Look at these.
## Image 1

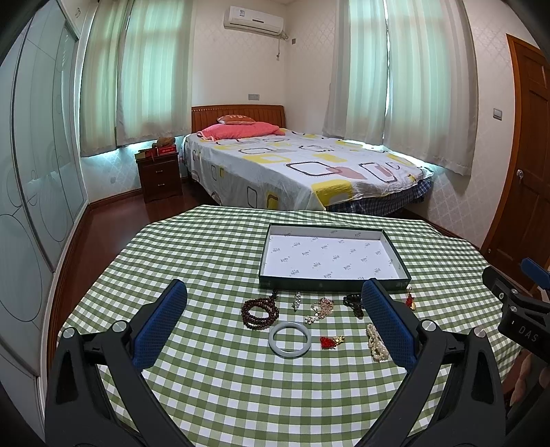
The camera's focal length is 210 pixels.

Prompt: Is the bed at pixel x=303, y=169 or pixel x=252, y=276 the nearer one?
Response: pixel x=252, y=276

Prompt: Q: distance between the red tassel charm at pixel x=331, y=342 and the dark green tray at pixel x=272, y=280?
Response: 16.3 cm

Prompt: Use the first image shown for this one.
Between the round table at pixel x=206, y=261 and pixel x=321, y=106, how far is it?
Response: 246.1 cm

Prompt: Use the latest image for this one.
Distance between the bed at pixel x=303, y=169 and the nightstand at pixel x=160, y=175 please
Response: 167.2 cm

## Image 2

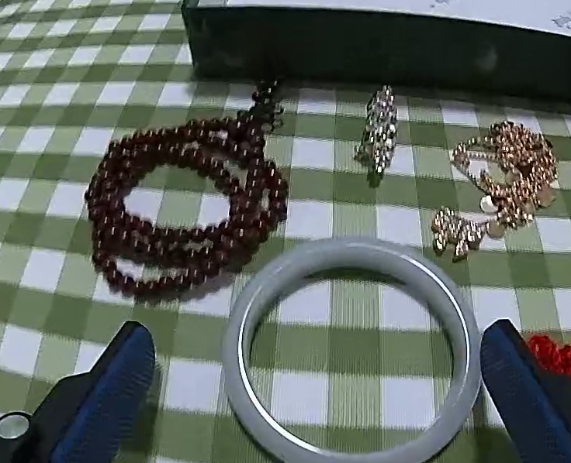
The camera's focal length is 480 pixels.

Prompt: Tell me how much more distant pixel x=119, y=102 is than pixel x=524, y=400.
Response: 10.6 cm

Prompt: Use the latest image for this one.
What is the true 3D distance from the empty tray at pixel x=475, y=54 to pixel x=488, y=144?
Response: 3.6 cm

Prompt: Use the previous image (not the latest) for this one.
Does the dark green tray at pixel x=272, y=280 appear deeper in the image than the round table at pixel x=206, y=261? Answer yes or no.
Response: no

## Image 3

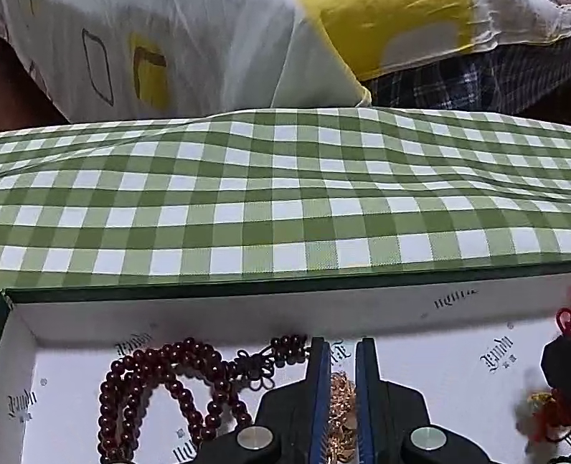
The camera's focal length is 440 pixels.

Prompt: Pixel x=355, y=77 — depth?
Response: 31.0 cm

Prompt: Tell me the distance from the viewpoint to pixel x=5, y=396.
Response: 13.3 cm

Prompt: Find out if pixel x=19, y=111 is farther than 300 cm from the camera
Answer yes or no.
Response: no

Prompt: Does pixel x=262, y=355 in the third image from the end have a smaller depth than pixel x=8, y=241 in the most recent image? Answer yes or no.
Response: no

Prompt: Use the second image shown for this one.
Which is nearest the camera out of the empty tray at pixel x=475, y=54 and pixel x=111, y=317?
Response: pixel x=111, y=317

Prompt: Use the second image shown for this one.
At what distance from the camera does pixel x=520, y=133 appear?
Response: 16.9 cm

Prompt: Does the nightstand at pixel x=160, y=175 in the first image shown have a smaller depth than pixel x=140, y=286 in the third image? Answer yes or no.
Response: no

